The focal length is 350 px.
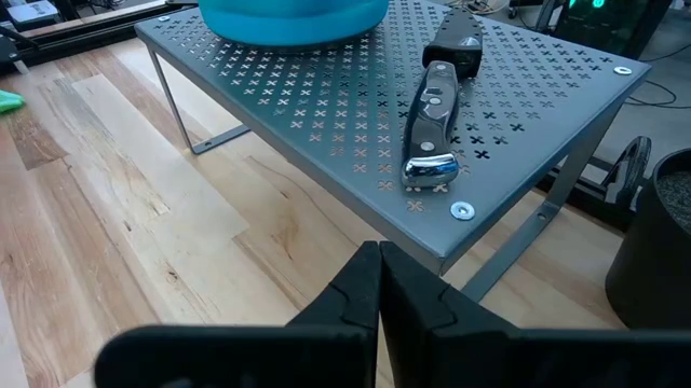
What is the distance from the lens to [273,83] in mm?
216

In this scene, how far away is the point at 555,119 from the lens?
18.0cm

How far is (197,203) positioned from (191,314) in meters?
0.117

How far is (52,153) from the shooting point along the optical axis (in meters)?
0.393

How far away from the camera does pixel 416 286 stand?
2.82 inches

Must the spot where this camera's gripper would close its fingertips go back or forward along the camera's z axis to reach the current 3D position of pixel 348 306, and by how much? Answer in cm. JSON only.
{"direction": "back", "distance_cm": 4.6}

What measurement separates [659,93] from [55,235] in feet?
9.165

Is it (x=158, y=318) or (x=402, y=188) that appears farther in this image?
(x=158, y=318)

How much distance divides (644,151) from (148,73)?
2.060 ft

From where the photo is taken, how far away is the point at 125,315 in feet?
0.835

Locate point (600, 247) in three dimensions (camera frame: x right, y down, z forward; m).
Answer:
(0.214, 0.043, 0.289)

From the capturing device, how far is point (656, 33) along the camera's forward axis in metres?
2.624

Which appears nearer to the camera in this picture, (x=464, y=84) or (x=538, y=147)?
(x=538, y=147)

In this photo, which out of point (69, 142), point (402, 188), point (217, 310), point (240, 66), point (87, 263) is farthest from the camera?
point (69, 142)

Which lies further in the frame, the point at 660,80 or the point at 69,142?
the point at 660,80

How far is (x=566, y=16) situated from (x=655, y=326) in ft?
9.472

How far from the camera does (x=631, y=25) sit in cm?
214.9

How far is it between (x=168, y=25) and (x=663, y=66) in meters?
3.062

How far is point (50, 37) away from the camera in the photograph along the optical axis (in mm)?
594

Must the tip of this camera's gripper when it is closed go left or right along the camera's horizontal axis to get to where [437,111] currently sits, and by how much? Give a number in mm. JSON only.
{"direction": "right", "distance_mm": 33}

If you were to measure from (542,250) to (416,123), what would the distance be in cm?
20.1

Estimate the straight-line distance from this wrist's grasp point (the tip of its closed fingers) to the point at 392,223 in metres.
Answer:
0.030

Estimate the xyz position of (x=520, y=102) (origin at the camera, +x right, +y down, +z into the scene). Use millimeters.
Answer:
(97, -52, 193)

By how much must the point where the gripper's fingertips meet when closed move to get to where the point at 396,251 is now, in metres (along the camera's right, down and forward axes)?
(0.003, -0.004, -0.017)

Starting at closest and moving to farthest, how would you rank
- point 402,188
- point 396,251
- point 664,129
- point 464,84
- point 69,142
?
point 396,251 < point 402,188 < point 464,84 < point 69,142 < point 664,129

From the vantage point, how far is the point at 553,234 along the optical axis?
30.0cm

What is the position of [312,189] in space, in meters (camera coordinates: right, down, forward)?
(-0.033, -0.006, 0.345)
